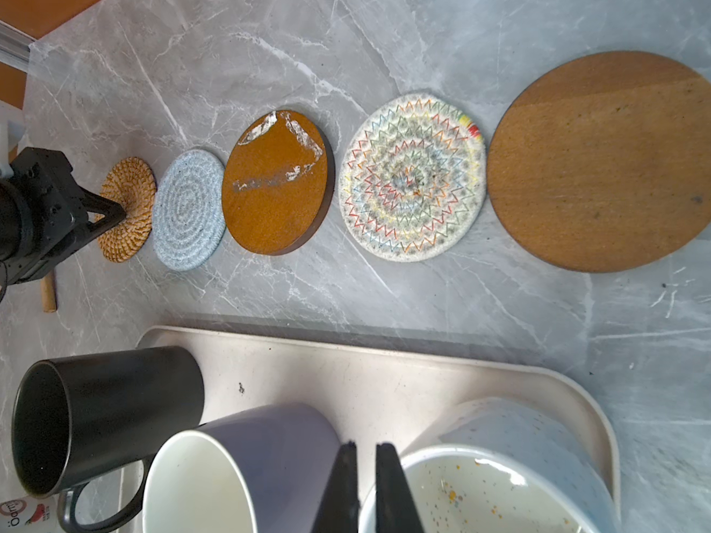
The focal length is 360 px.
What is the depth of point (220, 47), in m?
0.353
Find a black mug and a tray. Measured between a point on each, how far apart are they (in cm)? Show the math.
Black mug: pixel (99, 407), depth ~ 24.1 cm
Tray: pixel (382, 394), depth ~ 23.4 cm
Gap across the image ~ 18.8 cm
Depth gap = 24.1 - 23.4 = 0.7 cm
Total distance = sqrt(gap across the image**2 + depth gap**2) = sqrt(18.8**2 + 0.7**2) = 18.8 cm
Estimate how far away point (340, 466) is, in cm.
8.2
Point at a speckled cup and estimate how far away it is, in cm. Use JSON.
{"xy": [511, 497], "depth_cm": 19.4}
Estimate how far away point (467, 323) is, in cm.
21.9
